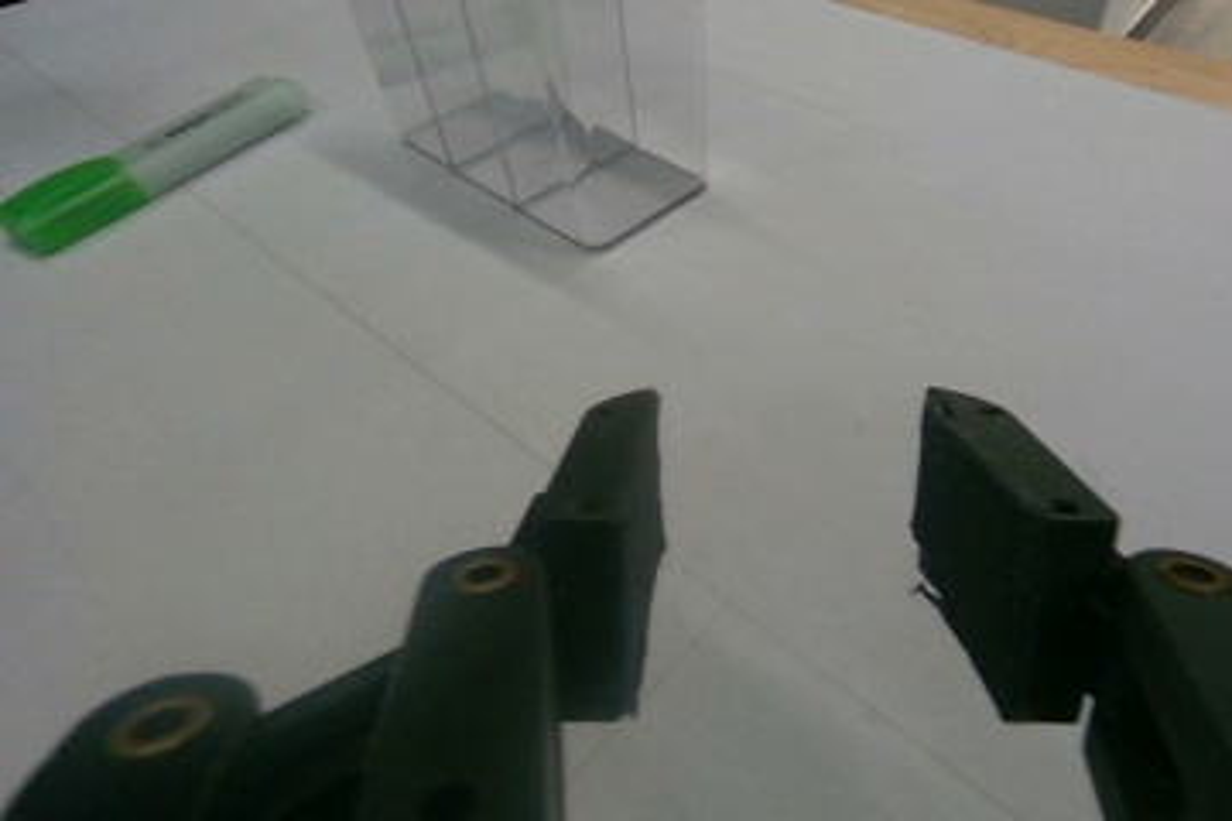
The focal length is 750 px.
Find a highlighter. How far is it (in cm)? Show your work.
Position in the image: (94, 193)
Edges: (143, 139), (169, 191)
Span in pixels = sqrt((169 - 143)^2 + (191 - 139)^2) = 58 px
True span: about 2.2 cm
Depth = focal length * true span / span in pixels = 750 * 2.2 / 58 = 28.4 cm
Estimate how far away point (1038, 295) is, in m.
0.232
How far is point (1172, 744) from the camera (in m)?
0.057
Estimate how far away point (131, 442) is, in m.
0.202
